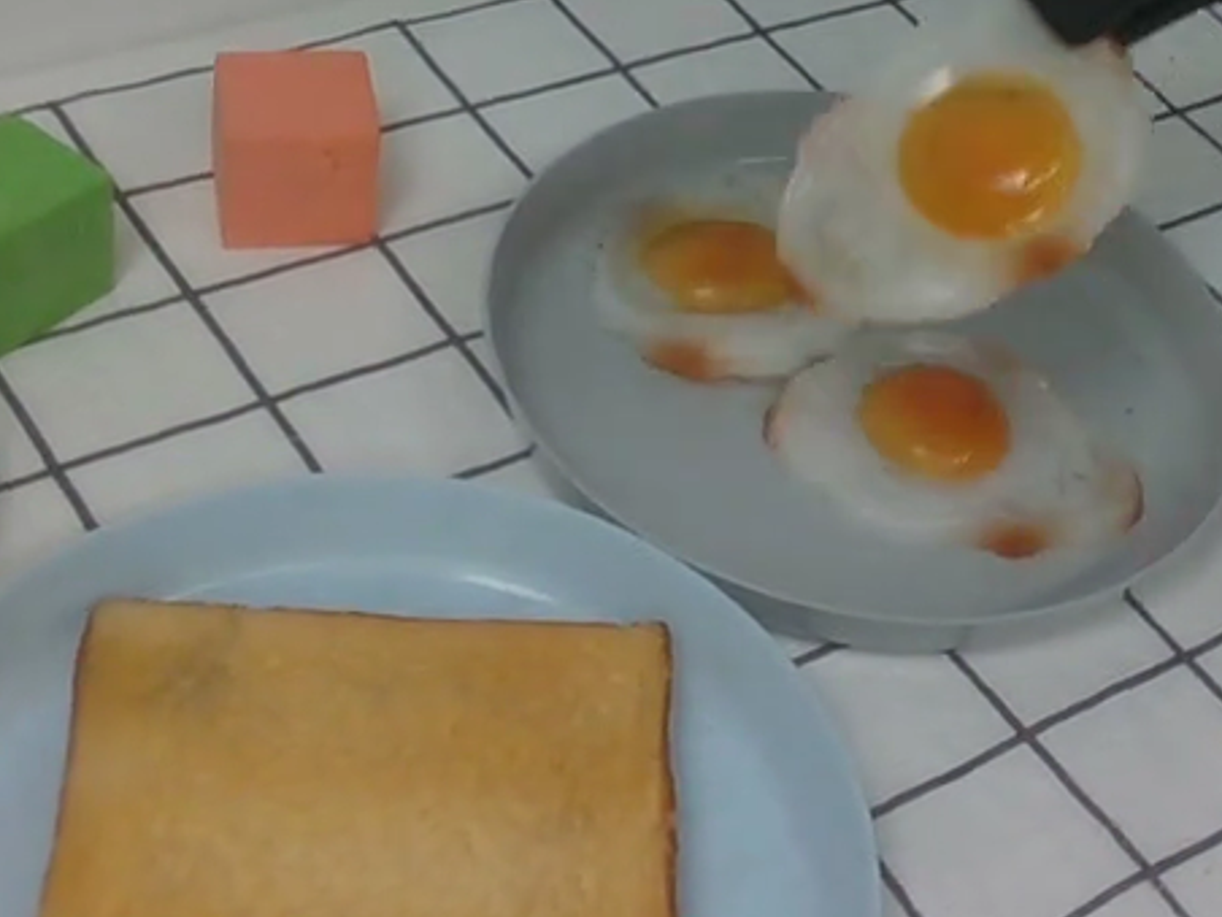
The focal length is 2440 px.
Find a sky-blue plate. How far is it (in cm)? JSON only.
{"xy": [304, 542], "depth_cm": 52.3}
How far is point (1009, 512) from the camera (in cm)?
57.2
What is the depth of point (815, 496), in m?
0.57
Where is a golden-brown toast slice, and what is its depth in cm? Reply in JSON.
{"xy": [352, 907], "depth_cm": 43.8}
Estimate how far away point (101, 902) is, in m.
0.43
